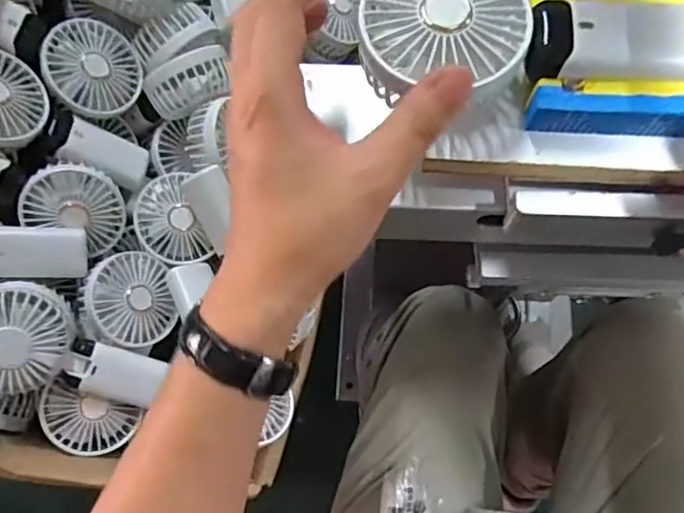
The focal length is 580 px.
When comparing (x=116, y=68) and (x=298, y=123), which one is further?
(x=116, y=68)

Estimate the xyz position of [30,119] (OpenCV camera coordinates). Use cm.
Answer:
(-27.7, -12.0, 53.4)

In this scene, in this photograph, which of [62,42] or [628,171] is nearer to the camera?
[628,171]

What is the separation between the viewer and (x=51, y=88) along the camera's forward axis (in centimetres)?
55.3

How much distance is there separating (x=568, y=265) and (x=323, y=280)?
0.765 ft

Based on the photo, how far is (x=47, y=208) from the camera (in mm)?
548

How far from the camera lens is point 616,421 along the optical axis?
1.513 feet

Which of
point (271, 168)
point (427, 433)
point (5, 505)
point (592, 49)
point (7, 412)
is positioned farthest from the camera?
point (5, 505)

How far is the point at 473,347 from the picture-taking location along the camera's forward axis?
52.3 centimetres

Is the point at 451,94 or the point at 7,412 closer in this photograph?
the point at 451,94

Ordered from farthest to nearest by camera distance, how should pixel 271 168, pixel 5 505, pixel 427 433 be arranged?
pixel 5 505 → pixel 427 433 → pixel 271 168

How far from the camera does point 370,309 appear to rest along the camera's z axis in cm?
104.3

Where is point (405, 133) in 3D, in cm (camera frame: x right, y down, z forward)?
(2.9, -5.4, 26.5)

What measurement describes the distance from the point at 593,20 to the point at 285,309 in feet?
0.719

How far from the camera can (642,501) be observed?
434 mm

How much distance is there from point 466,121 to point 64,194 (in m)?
0.389

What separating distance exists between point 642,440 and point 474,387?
138 millimetres

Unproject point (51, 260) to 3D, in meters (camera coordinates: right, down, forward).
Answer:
(-0.257, 0.004, 0.522)

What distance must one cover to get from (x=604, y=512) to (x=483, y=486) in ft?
0.324

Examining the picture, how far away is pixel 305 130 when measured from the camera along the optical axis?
0.265m

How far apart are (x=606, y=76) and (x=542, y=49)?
3.6 centimetres

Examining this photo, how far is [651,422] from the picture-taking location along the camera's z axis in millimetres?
444

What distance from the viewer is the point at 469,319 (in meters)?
0.539
